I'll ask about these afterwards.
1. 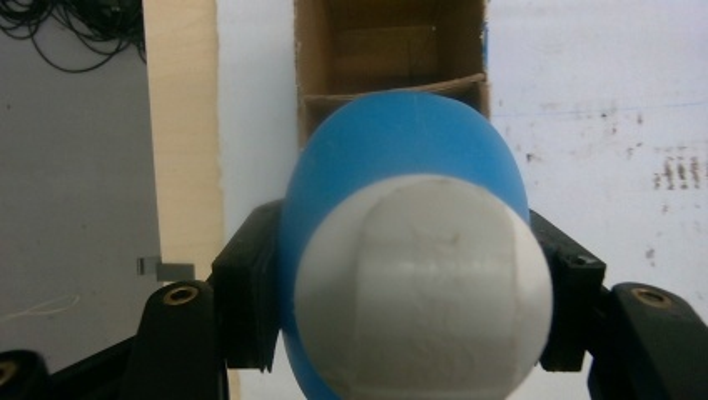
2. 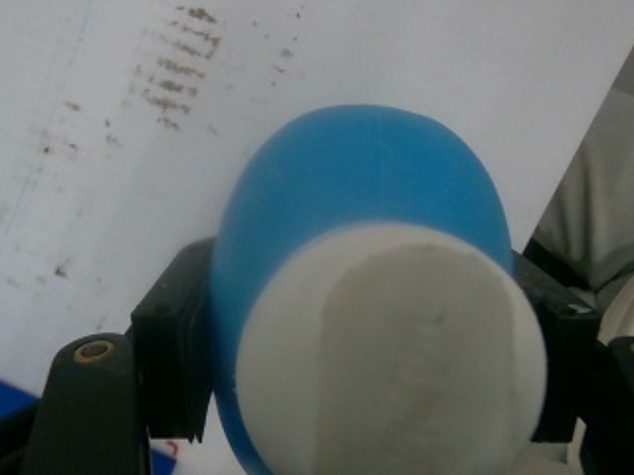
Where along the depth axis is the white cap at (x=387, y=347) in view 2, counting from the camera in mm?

56 millimeters

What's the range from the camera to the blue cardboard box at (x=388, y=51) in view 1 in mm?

344 millimeters

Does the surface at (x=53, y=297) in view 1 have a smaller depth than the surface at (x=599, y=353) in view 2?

no

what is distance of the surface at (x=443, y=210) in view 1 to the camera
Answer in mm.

62 millimeters

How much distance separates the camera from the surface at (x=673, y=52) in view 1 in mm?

323 millimeters

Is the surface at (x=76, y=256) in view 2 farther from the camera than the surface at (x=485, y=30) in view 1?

yes

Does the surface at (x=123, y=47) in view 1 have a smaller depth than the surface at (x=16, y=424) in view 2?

no

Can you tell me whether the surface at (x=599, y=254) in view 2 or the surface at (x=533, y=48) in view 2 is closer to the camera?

the surface at (x=533, y=48) in view 2

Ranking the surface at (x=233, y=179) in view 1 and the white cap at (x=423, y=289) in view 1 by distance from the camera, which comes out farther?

the surface at (x=233, y=179) in view 1

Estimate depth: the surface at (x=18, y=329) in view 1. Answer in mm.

1171 millimeters

